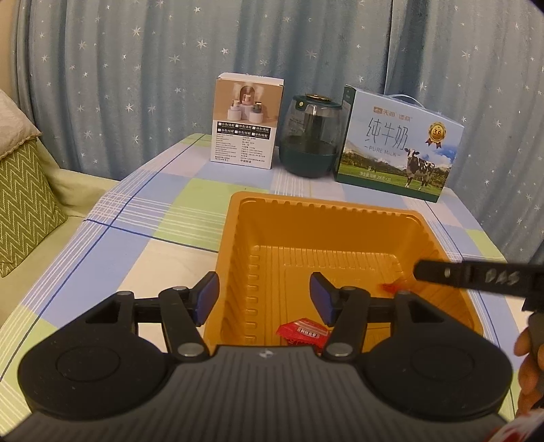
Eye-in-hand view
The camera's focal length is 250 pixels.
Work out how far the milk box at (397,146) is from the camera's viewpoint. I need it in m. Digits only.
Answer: 0.463
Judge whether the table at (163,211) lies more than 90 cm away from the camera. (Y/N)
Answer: N
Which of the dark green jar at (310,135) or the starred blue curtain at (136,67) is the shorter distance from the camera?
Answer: dark green jar
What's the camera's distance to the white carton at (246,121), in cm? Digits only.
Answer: 47.9
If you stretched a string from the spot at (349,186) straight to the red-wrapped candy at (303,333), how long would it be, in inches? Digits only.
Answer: 15.4
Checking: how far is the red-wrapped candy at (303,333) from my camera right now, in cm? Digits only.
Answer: 18.9
